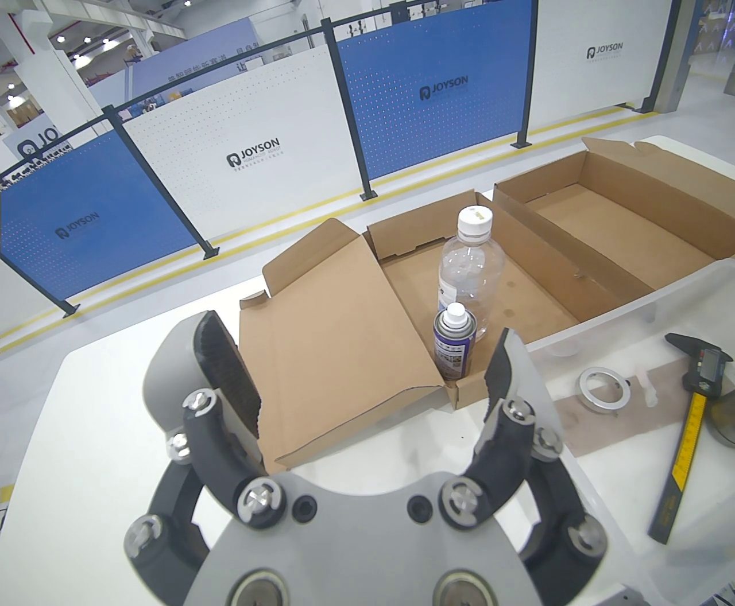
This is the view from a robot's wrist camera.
From the image, the width of the white cap @ x=475, y=220 is estimated at 3 cm.
In the real scene, the white cap @ x=475, y=220 and the brown cardboard box @ x=337, y=348 are separated by 23 cm, point to point.
Checking the brown cardboard box @ x=337, y=348 against the white cap @ x=475, y=220, the farther from the camera turns out to be the brown cardboard box.
